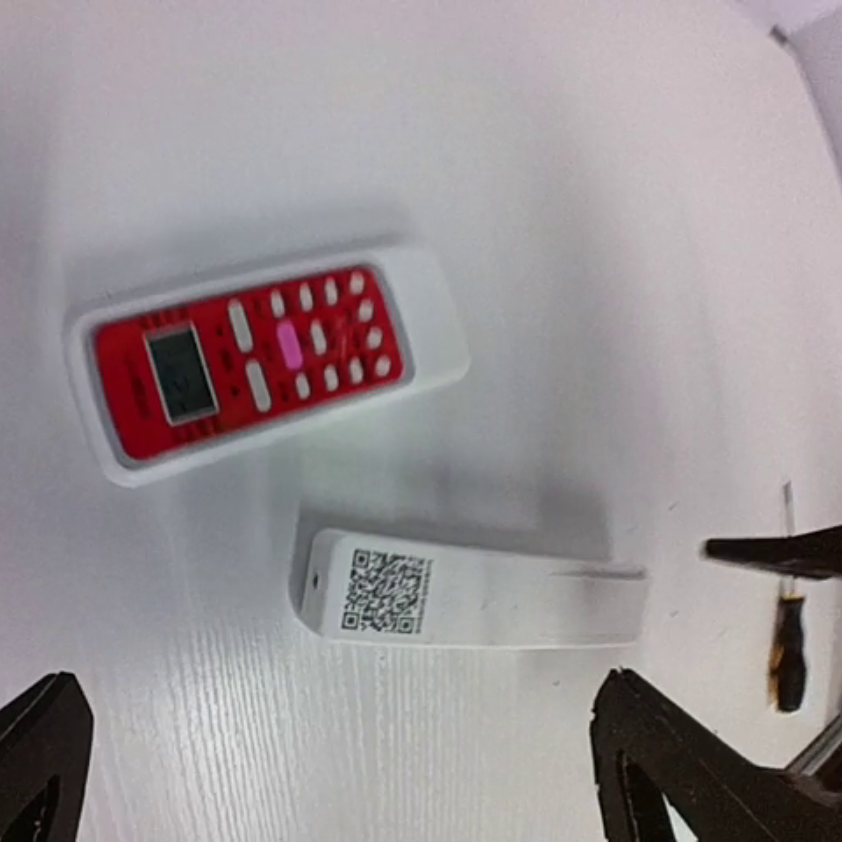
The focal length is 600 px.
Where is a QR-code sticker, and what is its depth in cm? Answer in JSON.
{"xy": [388, 583], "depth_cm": 18.4}
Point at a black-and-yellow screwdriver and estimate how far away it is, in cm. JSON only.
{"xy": [786, 656], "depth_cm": 29.6}
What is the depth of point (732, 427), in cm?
30.0
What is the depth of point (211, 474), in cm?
18.8
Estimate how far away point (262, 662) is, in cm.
18.6
